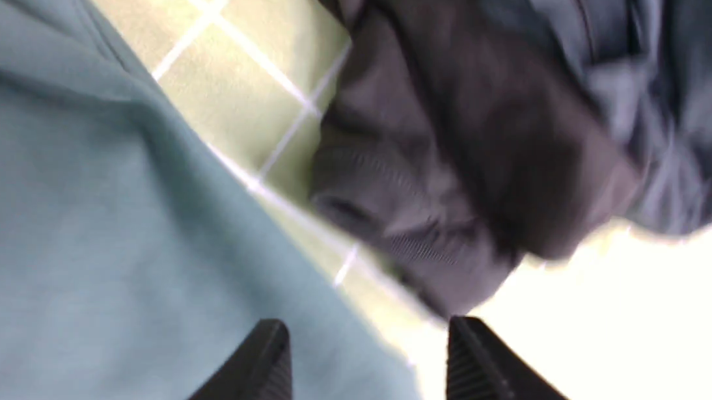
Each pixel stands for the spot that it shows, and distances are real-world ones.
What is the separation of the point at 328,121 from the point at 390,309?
86mm

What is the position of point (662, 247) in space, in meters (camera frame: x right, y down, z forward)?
(0.192, 0.030, 0.373)

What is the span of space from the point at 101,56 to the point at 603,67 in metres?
0.17

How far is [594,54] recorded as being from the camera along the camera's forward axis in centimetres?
21.0

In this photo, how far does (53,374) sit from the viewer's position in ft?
0.61

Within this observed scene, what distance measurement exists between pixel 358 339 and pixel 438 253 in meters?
0.05

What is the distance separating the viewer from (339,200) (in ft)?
0.75

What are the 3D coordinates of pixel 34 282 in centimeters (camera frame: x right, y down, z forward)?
(-10.0, 2.6, 18.5)

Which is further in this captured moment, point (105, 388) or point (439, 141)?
point (439, 141)

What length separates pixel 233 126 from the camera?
0.23 m

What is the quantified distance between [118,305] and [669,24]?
0.21 metres

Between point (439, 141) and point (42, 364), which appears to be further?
point (439, 141)

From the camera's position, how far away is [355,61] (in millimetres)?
241

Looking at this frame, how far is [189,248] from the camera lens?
212 mm

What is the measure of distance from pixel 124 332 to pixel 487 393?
0.15 m

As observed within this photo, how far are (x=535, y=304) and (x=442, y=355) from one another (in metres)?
0.07

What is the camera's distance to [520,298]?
11.86 inches

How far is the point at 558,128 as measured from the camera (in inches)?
8.72

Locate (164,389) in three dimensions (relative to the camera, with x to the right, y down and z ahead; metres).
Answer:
(-0.066, 0.065, 0.203)

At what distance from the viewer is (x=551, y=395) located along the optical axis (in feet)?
0.28
